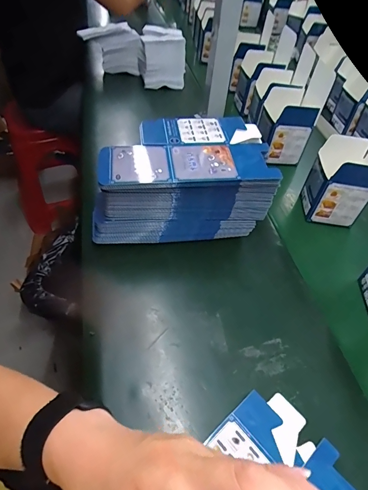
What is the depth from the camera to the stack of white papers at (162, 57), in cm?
86.6
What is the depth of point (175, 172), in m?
0.45
